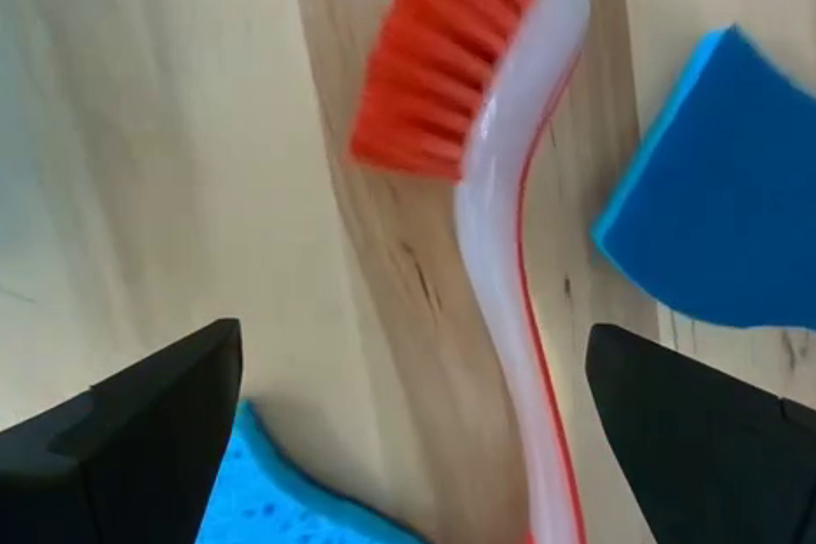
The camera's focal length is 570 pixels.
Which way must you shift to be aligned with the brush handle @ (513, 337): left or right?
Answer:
right
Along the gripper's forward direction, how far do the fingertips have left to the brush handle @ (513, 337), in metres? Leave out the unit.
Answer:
0.042
